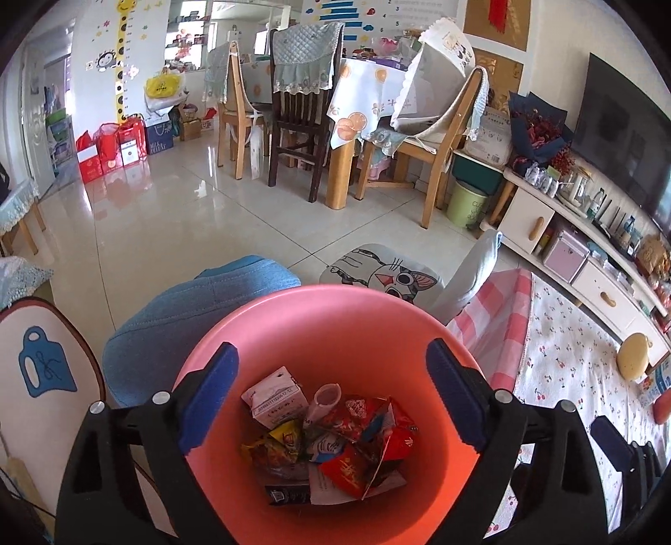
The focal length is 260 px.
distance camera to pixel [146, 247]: 990 millimeters
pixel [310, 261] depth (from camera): 1031 millimeters
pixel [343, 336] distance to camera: 221 millimeters
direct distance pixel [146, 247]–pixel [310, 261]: 803 millimeters
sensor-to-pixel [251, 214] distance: 1243 millimeters
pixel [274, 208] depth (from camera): 1298 millimeters
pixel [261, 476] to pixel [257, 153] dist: 1762 millimeters
